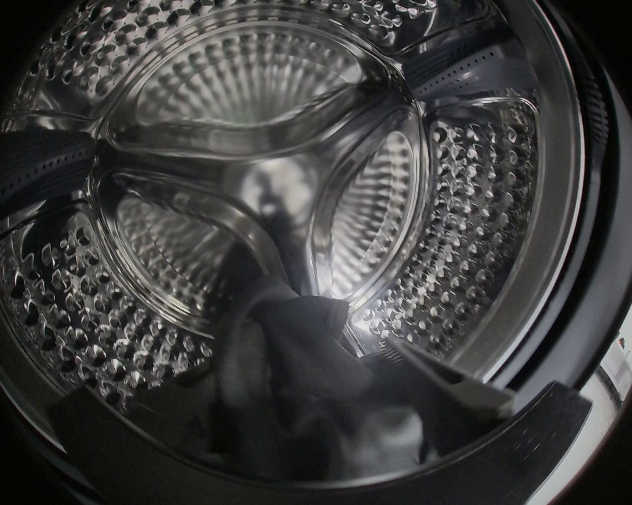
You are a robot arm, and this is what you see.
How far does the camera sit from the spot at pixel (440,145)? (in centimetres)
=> Around 20 cm.
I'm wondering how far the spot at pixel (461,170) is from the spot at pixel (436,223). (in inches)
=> My estimate is 4 in.
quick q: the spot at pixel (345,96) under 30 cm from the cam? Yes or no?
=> Yes
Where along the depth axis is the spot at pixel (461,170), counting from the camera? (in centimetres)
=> 18 cm from the camera.
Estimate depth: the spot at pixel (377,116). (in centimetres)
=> The camera is 18 cm from the spot at pixel (377,116).
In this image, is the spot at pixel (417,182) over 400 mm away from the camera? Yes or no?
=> No
